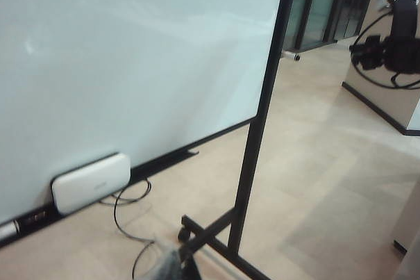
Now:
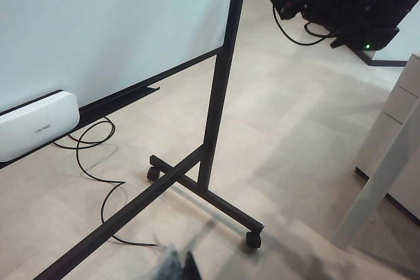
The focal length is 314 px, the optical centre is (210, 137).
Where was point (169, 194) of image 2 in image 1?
[198, 257]
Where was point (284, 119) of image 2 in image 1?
[317, 186]
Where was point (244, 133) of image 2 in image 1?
[275, 197]
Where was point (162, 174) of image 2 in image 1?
[192, 235]
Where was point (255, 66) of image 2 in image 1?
[286, 132]
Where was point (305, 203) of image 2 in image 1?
[340, 276]
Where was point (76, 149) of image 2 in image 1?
[114, 205]
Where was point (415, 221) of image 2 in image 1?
out of view
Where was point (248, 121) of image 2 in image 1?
[279, 186]
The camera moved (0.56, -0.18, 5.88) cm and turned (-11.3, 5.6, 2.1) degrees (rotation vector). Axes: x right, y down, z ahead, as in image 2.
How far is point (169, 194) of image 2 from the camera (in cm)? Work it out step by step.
In image 1: (198, 257)
Lens distortion: small
With the camera's turn undone = (198, 257) rotated by (11.3, -5.6, -2.1) degrees = (172, 192)
Shift in x = 172 - 169 = 3 px, too small to triangulate
Estimated depth ≈ 126.8 cm
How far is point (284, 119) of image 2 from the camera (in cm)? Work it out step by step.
In image 1: (317, 186)
Lens distortion: small
With the camera's turn undone = (317, 186) rotated by (11.3, -5.6, -2.1) degrees = (283, 120)
Shift in x = 283 - 284 = -1 px, too small to triangulate
Estimated depth ≈ 179.8 cm
